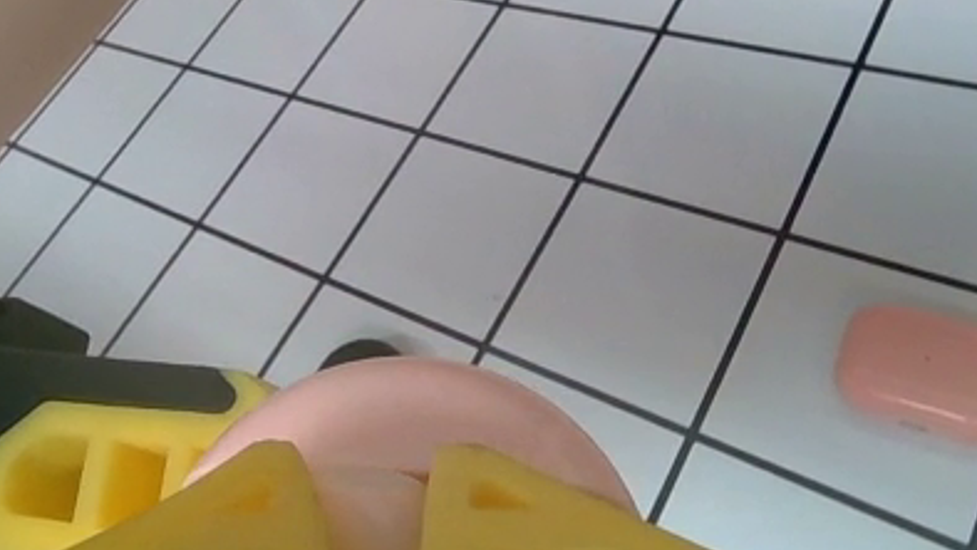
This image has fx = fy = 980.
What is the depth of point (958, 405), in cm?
34.4
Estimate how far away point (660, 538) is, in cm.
7.2
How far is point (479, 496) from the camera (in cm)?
8.1
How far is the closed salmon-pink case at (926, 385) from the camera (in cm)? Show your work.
Physical size ≈ 4.5 cm
Edge pixels: (915, 427), (947, 315)
Size in the image = √((947 - 915)² + (427 - 315)²) = 116 px
Distance from the camera = focal length · physical size / size in the image = 980 · 4.5 / 116 = 38.0 cm
